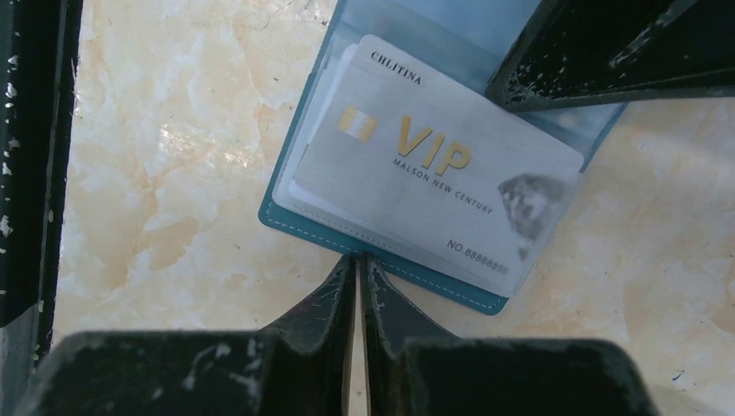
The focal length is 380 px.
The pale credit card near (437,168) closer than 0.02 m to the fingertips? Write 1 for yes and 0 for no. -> 0
